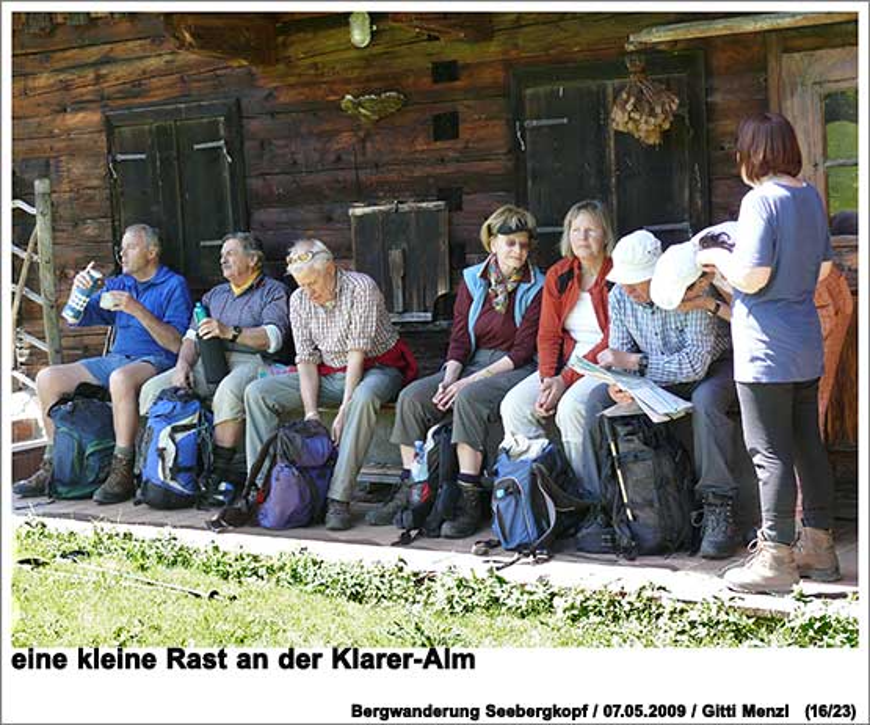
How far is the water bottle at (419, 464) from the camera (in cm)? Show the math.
Endpoints: (419, 440), (419, 482)
Real size ~ 19.8 cm
Apparent size = 482 - 440 = 42 px
Focal length ~ 1320 px
Distance from the camera = focal length * real size / apparent size = 1320 * 19.8 / 42 = 622.3 cm
